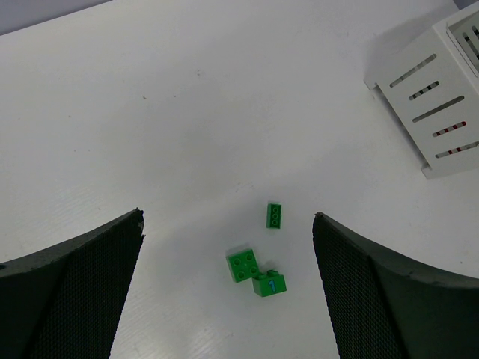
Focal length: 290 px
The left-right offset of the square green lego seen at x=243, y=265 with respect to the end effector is 0.011 m to the right.
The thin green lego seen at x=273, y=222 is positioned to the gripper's right.
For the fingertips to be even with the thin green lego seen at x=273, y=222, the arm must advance 0.121 m.
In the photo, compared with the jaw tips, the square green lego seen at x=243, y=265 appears lower.
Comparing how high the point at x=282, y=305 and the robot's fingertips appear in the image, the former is lower.
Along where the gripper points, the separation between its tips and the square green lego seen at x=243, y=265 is 0.064 m.
